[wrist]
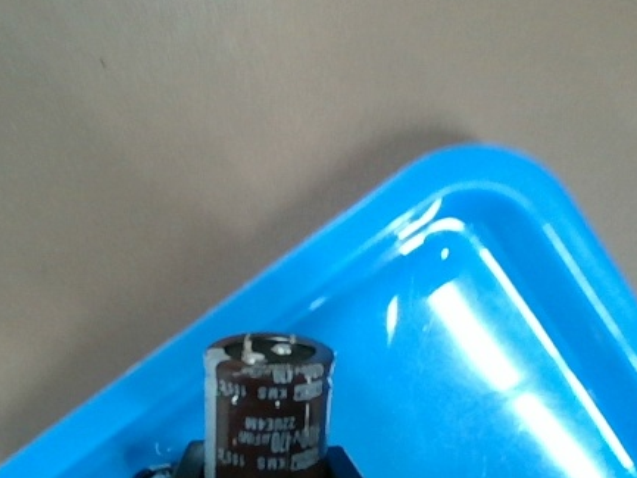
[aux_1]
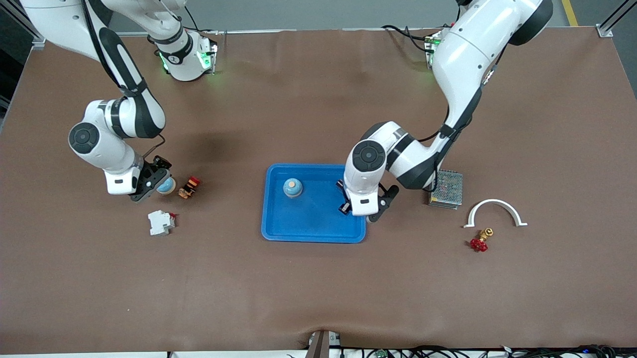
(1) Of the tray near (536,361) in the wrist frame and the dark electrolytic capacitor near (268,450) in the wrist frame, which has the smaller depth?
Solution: the dark electrolytic capacitor
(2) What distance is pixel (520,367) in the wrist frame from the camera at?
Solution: 210 mm
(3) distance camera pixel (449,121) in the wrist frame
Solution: 207 mm
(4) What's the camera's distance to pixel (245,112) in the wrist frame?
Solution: 205 mm
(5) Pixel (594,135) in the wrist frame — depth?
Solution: 208 mm
